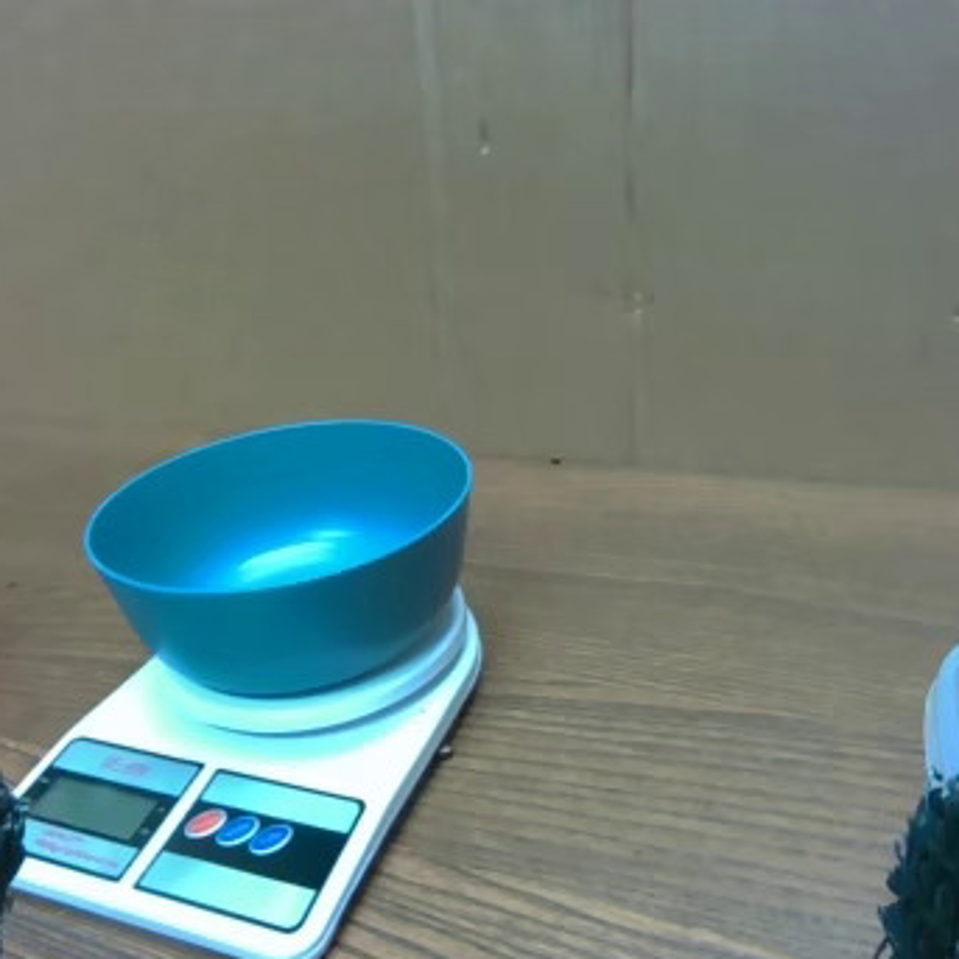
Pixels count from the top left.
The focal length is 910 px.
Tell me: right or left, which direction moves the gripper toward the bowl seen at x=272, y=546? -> Left
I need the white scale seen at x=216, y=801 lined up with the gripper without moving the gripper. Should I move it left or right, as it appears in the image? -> Right
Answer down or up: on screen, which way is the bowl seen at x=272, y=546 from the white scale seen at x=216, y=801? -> Up
